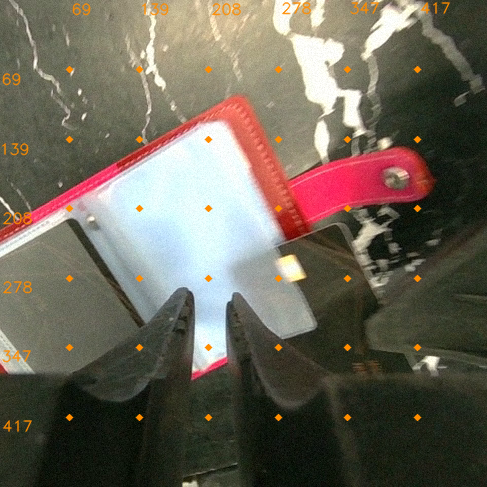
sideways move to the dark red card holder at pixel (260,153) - Right: 2.1 centimetres
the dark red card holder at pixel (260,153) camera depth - 18.0 centimetres
